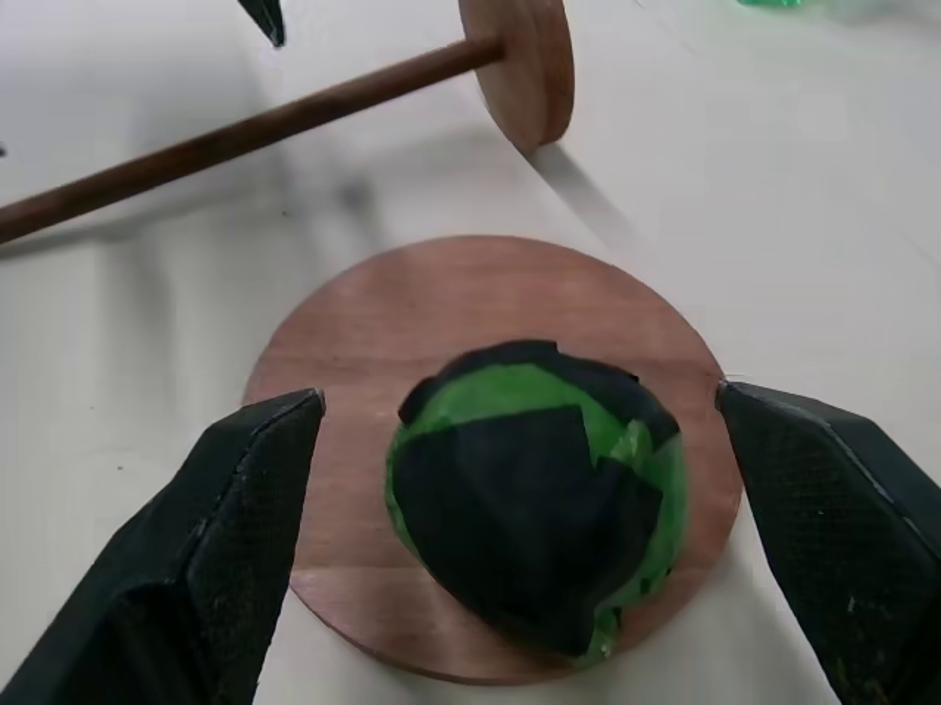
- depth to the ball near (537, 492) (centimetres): 9
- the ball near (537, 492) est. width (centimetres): 6
